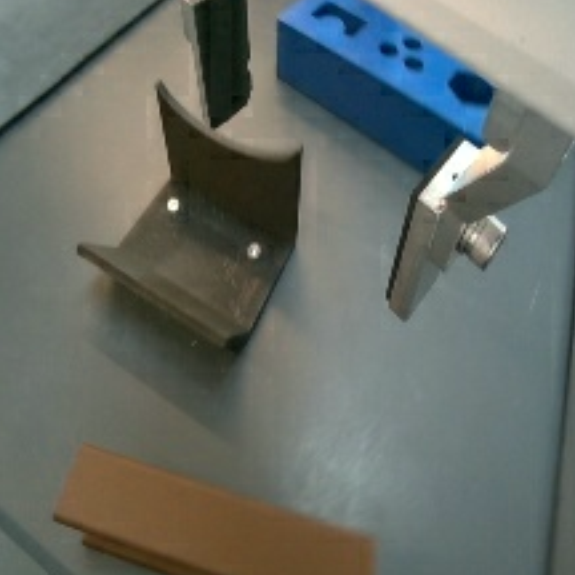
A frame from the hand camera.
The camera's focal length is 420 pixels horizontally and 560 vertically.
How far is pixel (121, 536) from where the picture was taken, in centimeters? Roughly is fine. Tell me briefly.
Pixel (121, 536) has a depth from the camera of 19 cm.
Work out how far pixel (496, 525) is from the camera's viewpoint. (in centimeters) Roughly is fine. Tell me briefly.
Pixel (496, 525) appears at a camera distance of 25 cm.
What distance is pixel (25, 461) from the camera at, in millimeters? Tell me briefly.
The range from the camera to pixel (25, 461) is 253 mm.
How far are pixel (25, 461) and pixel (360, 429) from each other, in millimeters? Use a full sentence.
Measured point to point, pixel (25, 461) and pixel (360, 429) are 207 mm apart.
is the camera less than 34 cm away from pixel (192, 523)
yep
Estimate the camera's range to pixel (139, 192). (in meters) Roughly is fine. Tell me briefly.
Pixel (139, 192) appears at a camera distance of 0.36 m.
